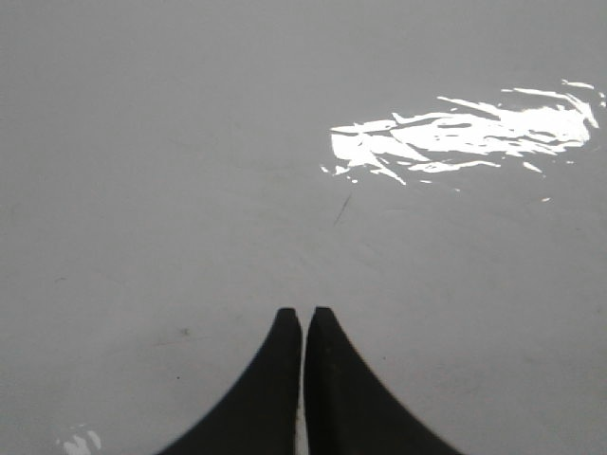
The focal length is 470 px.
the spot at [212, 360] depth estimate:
0.190 m
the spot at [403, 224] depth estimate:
0.208 m
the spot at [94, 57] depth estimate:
0.249 m
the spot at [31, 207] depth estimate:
0.218 m
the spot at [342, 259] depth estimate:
0.203 m
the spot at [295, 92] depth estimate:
0.236 m
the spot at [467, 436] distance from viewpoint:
0.176 m
